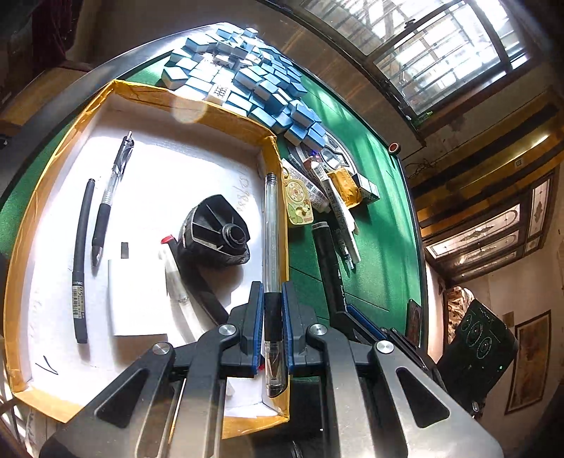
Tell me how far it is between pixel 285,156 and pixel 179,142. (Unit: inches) 7
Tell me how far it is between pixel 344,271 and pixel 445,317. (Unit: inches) 158
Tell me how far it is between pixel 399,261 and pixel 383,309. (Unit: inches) 6
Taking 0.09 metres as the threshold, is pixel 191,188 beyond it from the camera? Yes
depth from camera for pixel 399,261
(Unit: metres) 0.45
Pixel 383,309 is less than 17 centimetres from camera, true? No
